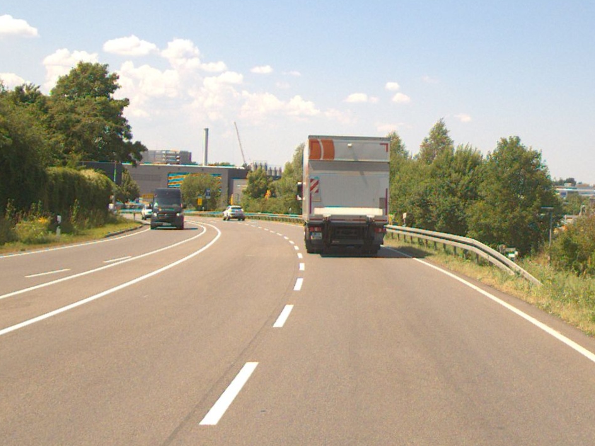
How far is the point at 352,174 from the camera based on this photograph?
3090 centimetres

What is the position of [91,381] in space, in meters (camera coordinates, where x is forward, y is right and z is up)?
(9.37, -1.81, -1.35)

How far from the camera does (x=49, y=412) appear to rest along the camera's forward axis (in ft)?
26.2

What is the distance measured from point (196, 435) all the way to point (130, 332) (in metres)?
6.05

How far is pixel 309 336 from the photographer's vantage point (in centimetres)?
1275

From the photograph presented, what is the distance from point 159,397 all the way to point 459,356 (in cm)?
363

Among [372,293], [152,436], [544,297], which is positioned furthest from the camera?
[372,293]

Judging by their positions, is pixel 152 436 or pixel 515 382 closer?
pixel 152 436

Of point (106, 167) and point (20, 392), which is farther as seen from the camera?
point (106, 167)

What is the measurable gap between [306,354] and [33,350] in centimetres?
296

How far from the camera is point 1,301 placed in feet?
56.9

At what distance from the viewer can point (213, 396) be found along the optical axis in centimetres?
858

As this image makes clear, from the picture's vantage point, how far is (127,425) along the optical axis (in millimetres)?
7509

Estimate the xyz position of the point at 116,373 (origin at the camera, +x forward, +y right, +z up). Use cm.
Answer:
(985, -168, -135)

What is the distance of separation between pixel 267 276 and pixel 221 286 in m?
3.29

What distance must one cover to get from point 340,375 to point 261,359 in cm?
116

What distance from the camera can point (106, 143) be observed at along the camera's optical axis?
81.7 m

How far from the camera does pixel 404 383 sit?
29.9 ft

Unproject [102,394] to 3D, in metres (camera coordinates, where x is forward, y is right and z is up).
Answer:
(8.76, -1.61, -1.36)

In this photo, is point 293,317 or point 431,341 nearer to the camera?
point 431,341

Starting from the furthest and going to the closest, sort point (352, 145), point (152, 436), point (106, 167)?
point (106, 167) → point (352, 145) → point (152, 436)

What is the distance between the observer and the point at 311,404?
27.1ft

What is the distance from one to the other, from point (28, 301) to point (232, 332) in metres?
5.34
